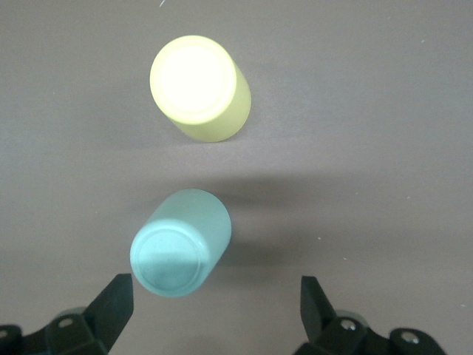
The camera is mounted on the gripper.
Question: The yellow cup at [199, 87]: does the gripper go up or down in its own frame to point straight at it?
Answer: Up

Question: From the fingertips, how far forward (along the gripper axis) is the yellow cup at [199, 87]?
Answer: 32 mm

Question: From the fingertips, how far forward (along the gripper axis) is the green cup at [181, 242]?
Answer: 29 mm

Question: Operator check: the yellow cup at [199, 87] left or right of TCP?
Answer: Left

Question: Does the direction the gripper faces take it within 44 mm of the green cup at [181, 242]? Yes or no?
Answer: Yes

